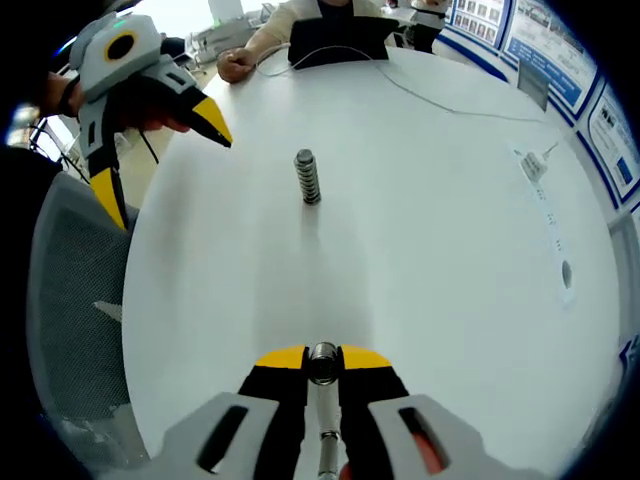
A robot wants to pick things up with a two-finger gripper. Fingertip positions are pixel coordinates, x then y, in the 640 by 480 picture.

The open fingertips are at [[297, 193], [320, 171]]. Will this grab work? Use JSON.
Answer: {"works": true}

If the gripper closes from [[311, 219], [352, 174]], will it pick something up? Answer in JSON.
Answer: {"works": false, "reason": "misses"}

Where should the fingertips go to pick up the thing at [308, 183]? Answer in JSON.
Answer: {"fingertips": [[286, 186], [332, 178]]}

